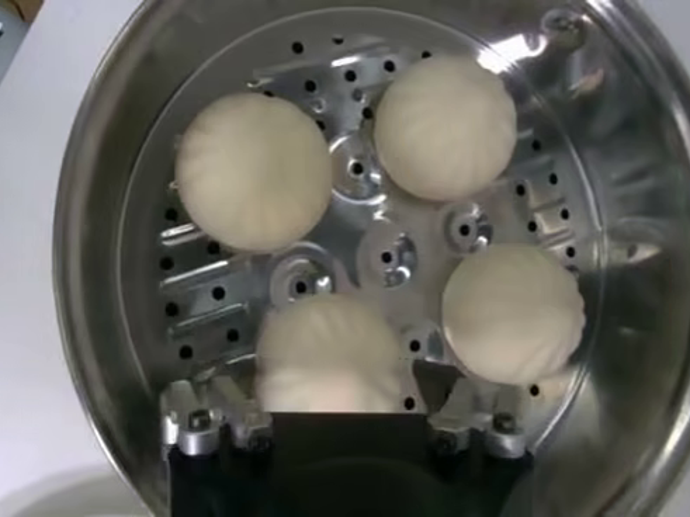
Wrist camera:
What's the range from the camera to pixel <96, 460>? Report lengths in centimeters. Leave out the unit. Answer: 34.3
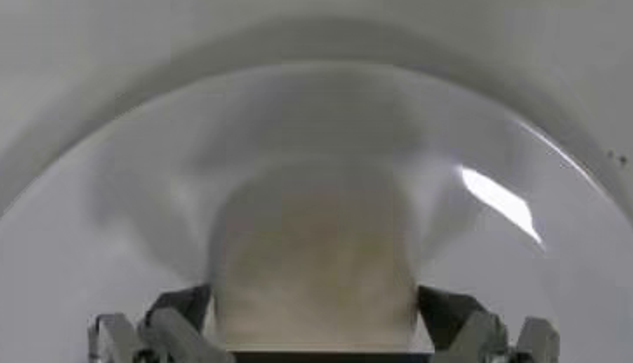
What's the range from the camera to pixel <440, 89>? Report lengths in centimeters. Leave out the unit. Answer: 22.3
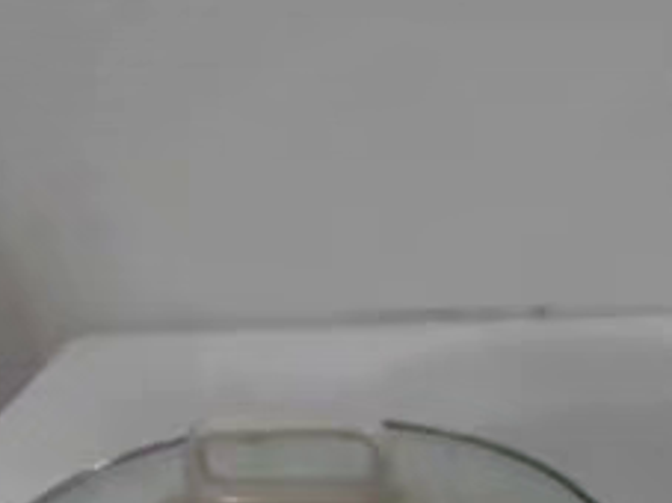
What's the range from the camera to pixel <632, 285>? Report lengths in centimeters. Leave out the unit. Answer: 72.4
